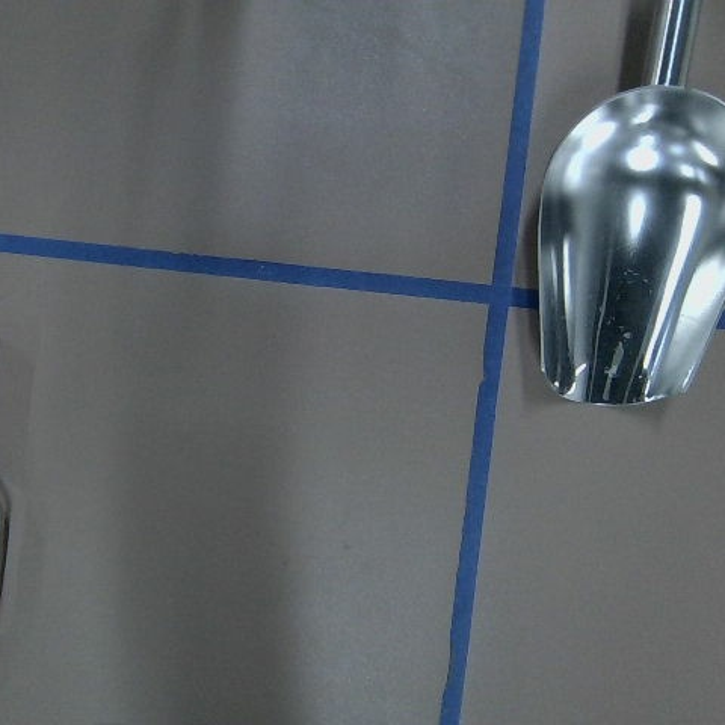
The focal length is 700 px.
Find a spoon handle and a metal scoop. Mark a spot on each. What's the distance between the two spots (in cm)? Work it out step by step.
Spoon handle: at (675, 26), depth ≈ 31.1 cm
Metal scoop: at (651, 188), depth ≈ 31.5 cm
Offset in the image plane ≈ 7.2 cm
Depth offset = 31.5 - 31.1 = 0.4 cm
Total distance = √(offset in the image plane² + depth offset²) = √(7.2² + 0.4²) = 7.2 cm
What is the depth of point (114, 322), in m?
0.372
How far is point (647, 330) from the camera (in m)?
0.326
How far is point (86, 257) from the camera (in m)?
0.373
